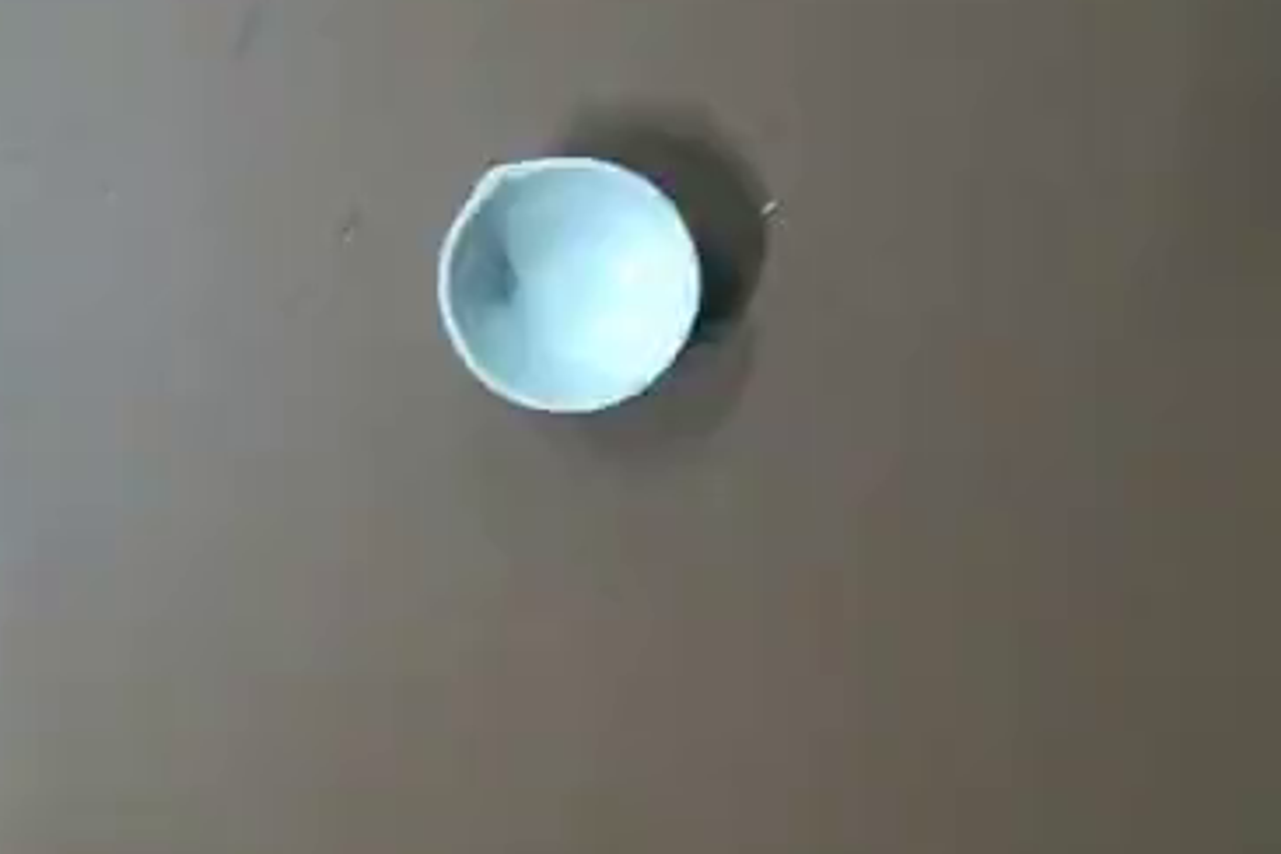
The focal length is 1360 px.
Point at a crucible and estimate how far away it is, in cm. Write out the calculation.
Position in the image: (572, 285)
Opposite edges: (439, 287), (701, 287)
Apparent span = 701 - 439 = 262 px
Physical span ≈ 6.7 cm
Distance from the camera = focal length * physical span / apparent span = 1360 * 6.7 / 262 = 34.8 cm
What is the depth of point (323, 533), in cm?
40.0
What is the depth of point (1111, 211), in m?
0.35
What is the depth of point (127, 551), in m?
0.41
